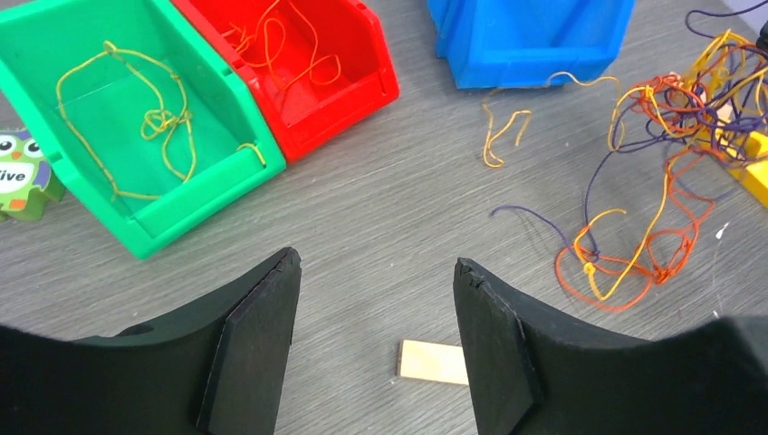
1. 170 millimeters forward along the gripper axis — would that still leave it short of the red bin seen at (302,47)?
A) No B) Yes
B
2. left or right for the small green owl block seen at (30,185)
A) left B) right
A
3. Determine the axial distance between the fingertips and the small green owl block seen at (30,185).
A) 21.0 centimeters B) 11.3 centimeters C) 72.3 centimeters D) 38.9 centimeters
B
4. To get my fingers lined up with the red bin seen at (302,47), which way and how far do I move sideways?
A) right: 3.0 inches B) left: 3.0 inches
B
